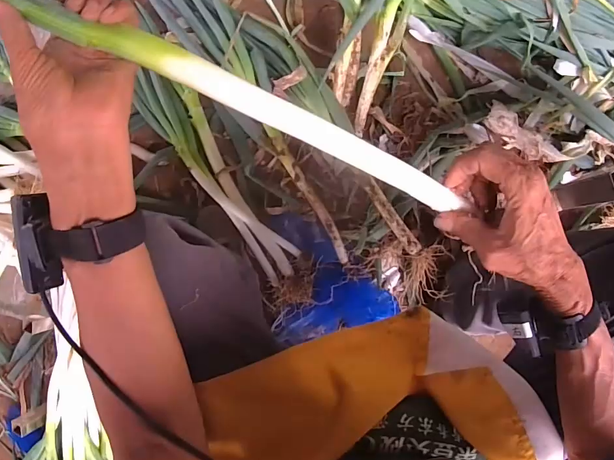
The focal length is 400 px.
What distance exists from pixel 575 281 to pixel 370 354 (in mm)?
241

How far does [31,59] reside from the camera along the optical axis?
186 mm

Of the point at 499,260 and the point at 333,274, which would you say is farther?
the point at 333,274

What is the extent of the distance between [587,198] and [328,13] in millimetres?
656

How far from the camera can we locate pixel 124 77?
0.755 feet

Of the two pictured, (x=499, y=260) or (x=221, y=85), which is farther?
(x=499, y=260)

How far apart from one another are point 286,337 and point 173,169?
15.89 inches

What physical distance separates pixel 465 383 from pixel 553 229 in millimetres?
199

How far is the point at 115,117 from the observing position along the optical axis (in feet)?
0.720

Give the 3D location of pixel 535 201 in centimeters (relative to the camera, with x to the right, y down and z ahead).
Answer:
(17.5, -1.7, 27.4)

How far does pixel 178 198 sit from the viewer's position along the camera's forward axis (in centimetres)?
81.0

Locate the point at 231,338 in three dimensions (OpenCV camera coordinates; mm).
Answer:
(-63, 92, 327)

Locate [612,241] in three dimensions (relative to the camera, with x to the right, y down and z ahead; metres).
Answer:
(0.358, 0.028, 0.376)

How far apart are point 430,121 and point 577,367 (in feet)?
1.963

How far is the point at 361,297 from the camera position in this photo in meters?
0.711

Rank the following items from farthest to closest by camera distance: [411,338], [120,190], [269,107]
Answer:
[411,338]
[269,107]
[120,190]

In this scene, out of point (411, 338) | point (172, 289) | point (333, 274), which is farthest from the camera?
point (333, 274)

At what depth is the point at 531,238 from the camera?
27.8 centimetres

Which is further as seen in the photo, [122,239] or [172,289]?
[172,289]

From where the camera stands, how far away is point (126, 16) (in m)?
0.221

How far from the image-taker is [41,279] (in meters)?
0.238

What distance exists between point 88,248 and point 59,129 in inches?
2.99

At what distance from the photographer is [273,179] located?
78.6 centimetres
